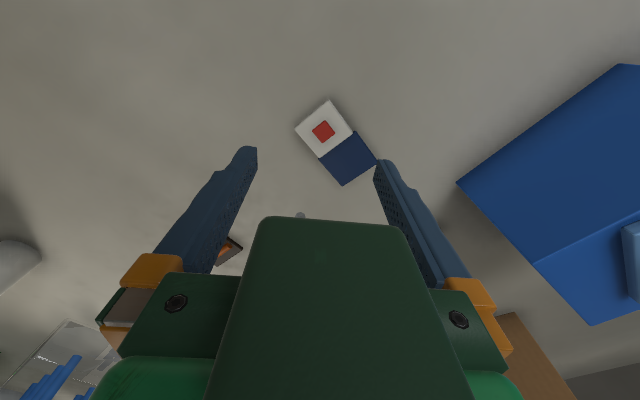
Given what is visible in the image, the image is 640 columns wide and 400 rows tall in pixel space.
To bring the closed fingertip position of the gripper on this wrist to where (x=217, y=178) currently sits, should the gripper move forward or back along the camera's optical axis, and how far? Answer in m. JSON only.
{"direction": "back", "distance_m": 0.046}

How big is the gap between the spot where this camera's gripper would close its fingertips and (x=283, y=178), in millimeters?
131

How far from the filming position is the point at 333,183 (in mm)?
295

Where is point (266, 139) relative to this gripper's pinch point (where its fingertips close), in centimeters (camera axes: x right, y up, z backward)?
(-5.6, 4.1, -9.7)

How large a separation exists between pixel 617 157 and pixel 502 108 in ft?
0.316

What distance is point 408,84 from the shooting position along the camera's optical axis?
233mm

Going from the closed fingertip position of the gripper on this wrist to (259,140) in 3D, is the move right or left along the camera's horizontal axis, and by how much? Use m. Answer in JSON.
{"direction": "left", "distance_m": 0.064}

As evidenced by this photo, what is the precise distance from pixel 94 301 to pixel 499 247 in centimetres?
68.0

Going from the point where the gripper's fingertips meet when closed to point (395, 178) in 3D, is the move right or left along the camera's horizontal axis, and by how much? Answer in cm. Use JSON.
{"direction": "right", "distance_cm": 4.6}

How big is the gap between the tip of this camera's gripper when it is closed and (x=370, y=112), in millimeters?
117

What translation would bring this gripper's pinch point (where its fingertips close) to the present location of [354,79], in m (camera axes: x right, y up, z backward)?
(0.035, 0.090, -0.064)

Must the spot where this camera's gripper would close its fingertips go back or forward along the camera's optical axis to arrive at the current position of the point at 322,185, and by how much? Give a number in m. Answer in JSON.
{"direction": "forward", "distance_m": 0.130}

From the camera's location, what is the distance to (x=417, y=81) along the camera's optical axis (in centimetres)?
23.2

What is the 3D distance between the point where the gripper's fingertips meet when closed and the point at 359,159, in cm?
11.7

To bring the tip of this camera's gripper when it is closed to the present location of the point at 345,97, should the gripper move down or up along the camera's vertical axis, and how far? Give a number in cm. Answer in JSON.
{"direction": "up", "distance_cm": 7.7}

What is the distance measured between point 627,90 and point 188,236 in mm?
346

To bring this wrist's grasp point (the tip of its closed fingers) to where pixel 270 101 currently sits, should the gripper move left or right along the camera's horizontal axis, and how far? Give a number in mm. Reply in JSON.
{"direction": "left", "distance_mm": 48}

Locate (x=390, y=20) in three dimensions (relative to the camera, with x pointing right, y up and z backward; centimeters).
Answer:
(6.0, 15.3, -20.5)

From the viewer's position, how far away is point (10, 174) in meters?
0.286

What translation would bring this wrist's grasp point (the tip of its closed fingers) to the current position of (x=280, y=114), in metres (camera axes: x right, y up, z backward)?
(-0.039, 0.063, -0.082)
